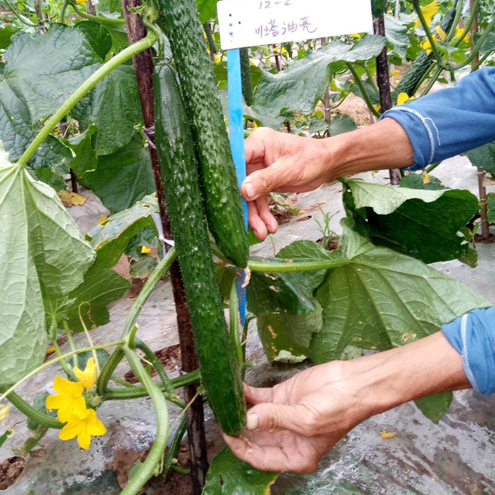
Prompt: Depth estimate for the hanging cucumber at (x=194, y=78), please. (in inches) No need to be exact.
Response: 26 in

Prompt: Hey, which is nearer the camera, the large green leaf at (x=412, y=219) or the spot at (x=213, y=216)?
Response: the spot at (x=213, y=216)

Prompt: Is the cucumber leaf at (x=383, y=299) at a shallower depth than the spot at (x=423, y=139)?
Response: yes

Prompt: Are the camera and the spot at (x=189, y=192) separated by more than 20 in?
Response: yes

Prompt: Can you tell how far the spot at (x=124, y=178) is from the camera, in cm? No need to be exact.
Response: 101 cm

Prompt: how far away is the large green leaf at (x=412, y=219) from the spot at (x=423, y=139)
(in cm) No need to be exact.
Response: 11 cm

